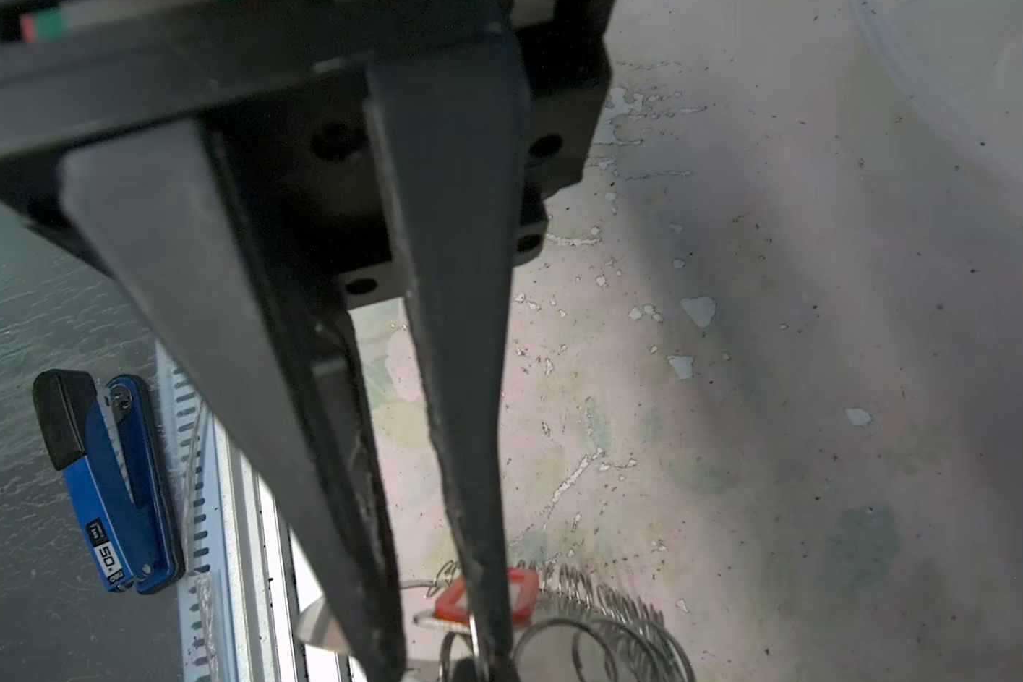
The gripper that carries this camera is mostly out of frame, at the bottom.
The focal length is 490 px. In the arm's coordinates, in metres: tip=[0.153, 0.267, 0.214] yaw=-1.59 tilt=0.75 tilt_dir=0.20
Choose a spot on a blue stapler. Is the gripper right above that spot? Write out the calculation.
Blue stapler: at (121, 512)
Where the gripper would land: (547, 588)
Error right in the picture ≈ -0.282 m
Error up in the picture ≈ 0.042 m
Picture right, in the arm's axes = (cos(yaw), sin(yaw)) = (cos(-1.59), sin(-1.59)) = (-0.019, -1.000)
Picture up, in the arm's axes = (-sin(yaw), cos(yaw)) = (1.000, -0.019)
Move = error right · picture right + error up · picture up = -0.282 · (-0.019, -1.000) + 0.042 · (1.000, -0.019) = (0.047, 0.281) m
Target = tip + move = (0.153, 0.267) + (0.047, 0.281) = (0.200, 0.548) m
Distance to move = √(0.047² + 0.281²) = 0.285 m
Lined up (within 0.02 m)? 0.285 ≥ 0.02, so no
